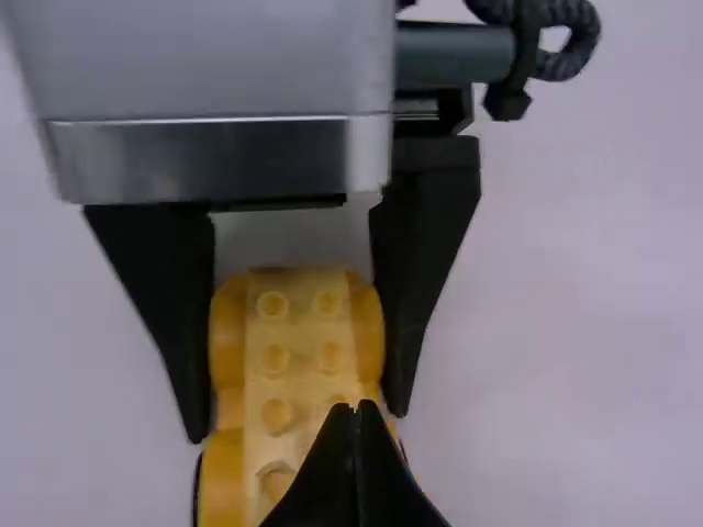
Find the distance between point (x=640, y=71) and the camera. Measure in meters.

0.288 m.

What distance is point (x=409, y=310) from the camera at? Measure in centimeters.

Its depth is about 12.6 cm.

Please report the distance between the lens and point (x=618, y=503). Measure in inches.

Roughly 6.0 in from the viewpoint.

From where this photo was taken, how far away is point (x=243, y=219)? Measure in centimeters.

The depth is 19.1 cm.

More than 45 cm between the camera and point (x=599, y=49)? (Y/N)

N.

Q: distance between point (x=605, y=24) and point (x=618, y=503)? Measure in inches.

Around 12.6 in, point to point.

